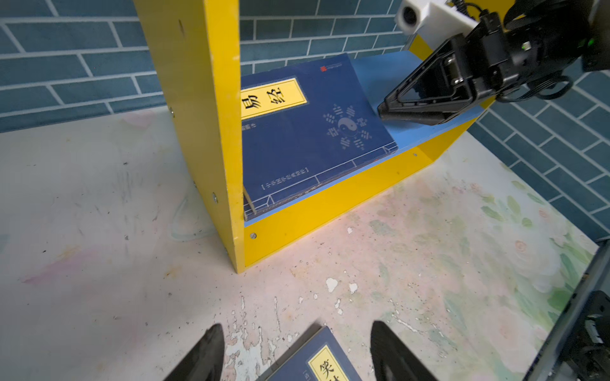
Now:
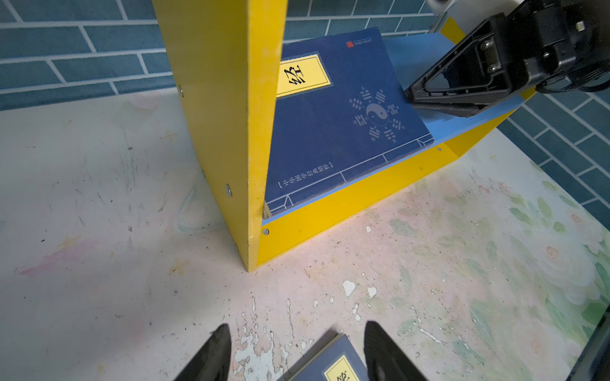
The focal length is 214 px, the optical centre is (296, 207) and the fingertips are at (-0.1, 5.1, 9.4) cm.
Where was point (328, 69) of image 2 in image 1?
[305, 89]
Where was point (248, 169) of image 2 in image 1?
[225, 178]
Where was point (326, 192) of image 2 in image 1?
[305, 194]
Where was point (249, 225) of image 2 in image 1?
[232, 227]
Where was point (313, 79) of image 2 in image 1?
[292, 99]
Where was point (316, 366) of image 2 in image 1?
[301, 356]
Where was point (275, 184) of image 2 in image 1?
[259, 187]
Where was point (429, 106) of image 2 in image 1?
[401, 117]
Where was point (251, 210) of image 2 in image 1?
[232, 213]
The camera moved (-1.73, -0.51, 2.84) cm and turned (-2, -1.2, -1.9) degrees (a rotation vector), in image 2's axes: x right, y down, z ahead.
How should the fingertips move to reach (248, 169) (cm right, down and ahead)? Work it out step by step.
Match in image 1: (225, 178)
Lens distortion: small
Without the rotation = (225, 178) rotated by (2, 1.2, 1.9) degrees = (231, 168)
Disparity in x = 231 - 248 = -17 px
Pixels from centre = 231 - 296 = -65 px
Depth = (focal length · move right - pixels from centre · move ahead) / disparity = (214 · (-1.73) - (-65) · 2.84) / (-17) = (-370.22 - (-184.6)) / (-17) = -185.62 / (-17) = 10.9 cm
Right of the camera = (x - centre x) · depth / focal length = (248 - 296) · 10.9 / 214 = -2.4 cm
Down from the camera = (y - centre y) · depth / focal length = (169 - 207) · 10.9 / 214 = -1.9 cm
Offset = (right, down, depth) - fingertips = (-2.4, -1.9, 10.9) - (-0.1, 5.1, 9.4) = (-2.3, -7.0, 1.5) cm
Between the fingers? no
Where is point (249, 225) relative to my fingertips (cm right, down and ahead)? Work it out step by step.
Match in image 1: (232, 227)
Lens distortion: small
Without the rotation = (232, 227) rotated by (2, 1.2, 1.9) degrees = (237, 217)
Disparity in x = 237 - 249 = -12 px
Pixels from centre = 237 - 296 = -59 px
Depth = (focal length · move right - pixels from centre · move ahead) / disparity = (214 · (-1.73) - (-59) · 2.84) / (-12) = (-370.22 - (-167.56)) / (-12) = -202.66 / (-12) = 16.9 cm
Right of the camera = (x - centre x) · depth / focal length = (249 - 296) · 16.9 / 214 = -3.7 cm
Down from the camera = (y - centre y) · depth / focal length = (225 - 207) · 16.9 / 214 = 1.4 cm
Offset = (right, down, depth) - fingertips = (-3.7, 1.4, 16.9) - (-0.1, 5.1, 9.4) = (-3.6, -3.7, 7.5) cm
Between the fingers? no
